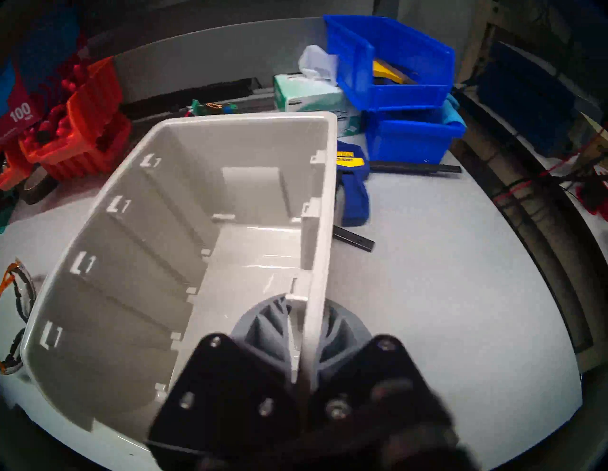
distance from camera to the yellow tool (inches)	11.4
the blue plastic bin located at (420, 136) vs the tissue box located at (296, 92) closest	blue plastic bin
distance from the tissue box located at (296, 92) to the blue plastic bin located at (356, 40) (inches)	4.4
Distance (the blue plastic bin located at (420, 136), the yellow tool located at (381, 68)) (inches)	4.6
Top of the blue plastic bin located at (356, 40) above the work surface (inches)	6.2
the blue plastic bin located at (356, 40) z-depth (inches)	8.5
